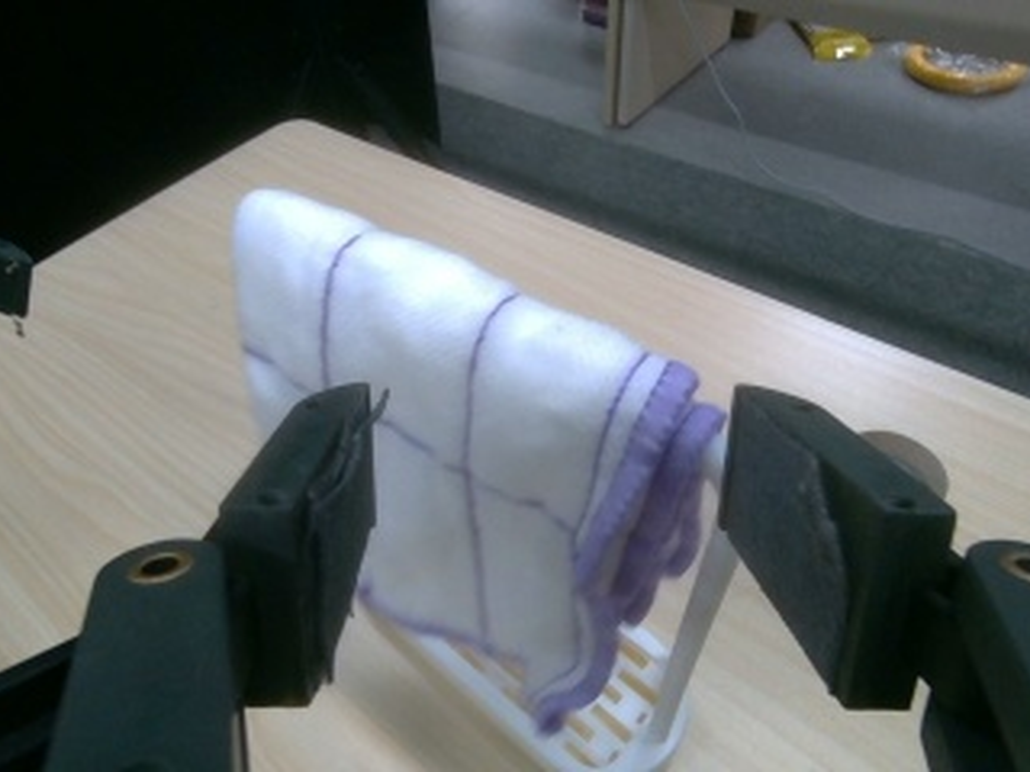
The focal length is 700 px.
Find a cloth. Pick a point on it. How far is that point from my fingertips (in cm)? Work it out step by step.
Where the fingertips would meet: pixel (539, 439), depth ≈ 11.2 cm
Cloth: pixel (545, 426), depth ≈ 15.1 cm
Ahead = object depth − fingertip depth = 15.1 − 11.2 = 3.9 cm
Right of the fingertips ≈ 0.4 cm
Down from the fingertips ≈ 0.0 cm
Distance = √(ahead² + right² + down²) = √(3.9² + 0.4² + 0.0²) = 3.9 cm
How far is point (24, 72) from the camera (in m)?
1.011
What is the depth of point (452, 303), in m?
0.160
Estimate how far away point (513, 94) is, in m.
1.794
